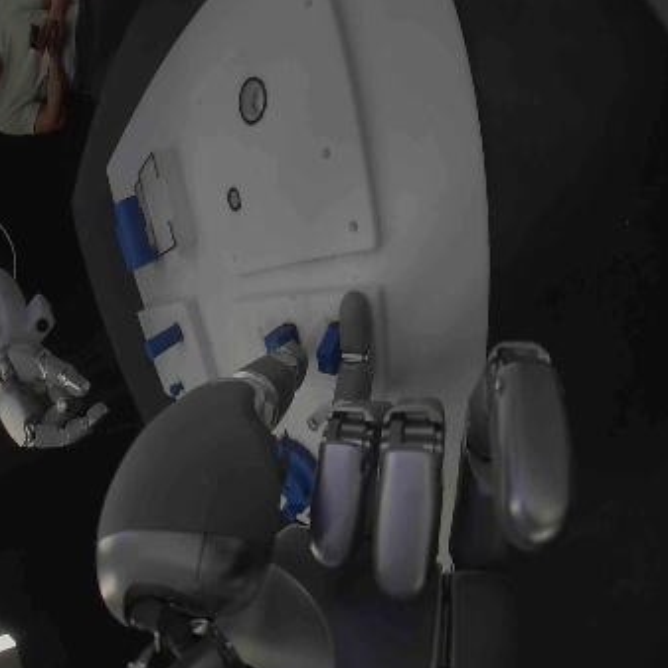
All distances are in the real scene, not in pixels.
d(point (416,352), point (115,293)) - 45.8 cm.
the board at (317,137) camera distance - 11.7 cm.
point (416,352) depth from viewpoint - 13.7 cm.
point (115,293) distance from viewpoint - 34.7 cm.
